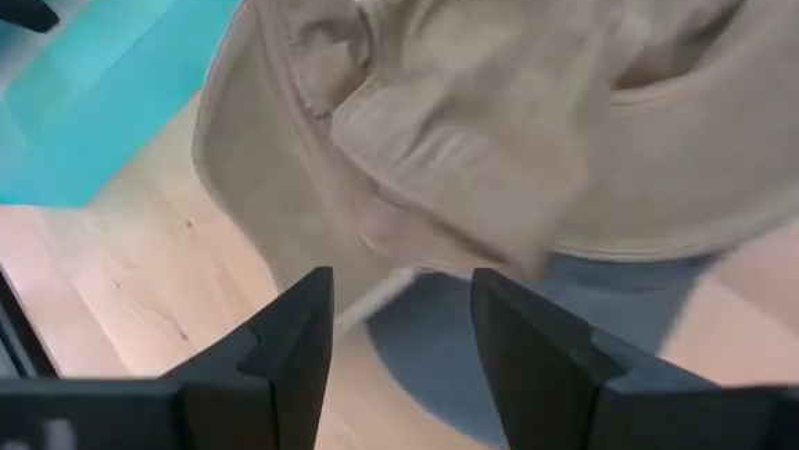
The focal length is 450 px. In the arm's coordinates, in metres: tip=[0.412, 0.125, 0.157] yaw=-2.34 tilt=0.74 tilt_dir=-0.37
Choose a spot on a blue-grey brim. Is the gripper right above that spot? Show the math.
Blue-grey brim: at (441, 346)
Going straight down, the gripper lands at: (461, 318)
Gap right in the image ≈ -0.009 m
Gap up in the image ≈ -0.010 m
Image right, in the arm's axes = (cos(yaw), sin(yaw)) = (cos(-2.34), sin(-2.34)) = (-0.696, -0.718)
Image up, in the arm's axes = (-sin(yaw), cos(yaw)) = (0.718, -0.696)
Move = gap right * image right + gap up * image up = -0.009 * (-0.696, -0.718) + (-0.010) * (0.718, -0.696) = (-0.001, 0.013) m
Target = tip + move = (0.412, 0.125) + (-0.001, 0.013) = (0.411, 0.138) m
Distance to move = sqrt((-0.001)^2 + 0.013^2) = 0.013 m
Lined up (within 0.02 m)? 0.013 < 0.02, so yes
